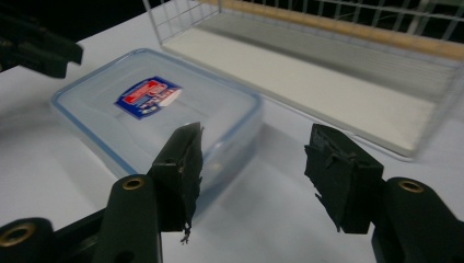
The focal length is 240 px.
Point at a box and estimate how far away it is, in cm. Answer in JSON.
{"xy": [137, 115], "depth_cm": 20.1}
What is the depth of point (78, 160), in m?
0.271
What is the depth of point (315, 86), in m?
0.297
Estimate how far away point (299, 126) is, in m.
0.270
